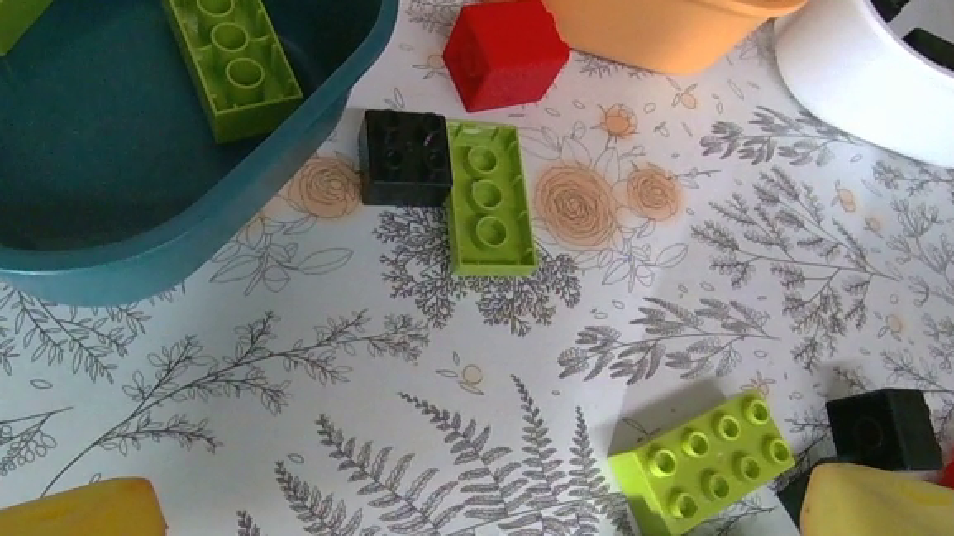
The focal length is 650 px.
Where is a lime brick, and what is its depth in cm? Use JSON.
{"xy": [700, 467], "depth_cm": 23.0}
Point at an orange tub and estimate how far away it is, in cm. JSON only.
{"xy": [622, 10], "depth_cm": 27.5}
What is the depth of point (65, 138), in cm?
22.1
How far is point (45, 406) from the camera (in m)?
0.193
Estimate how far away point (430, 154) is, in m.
0.242
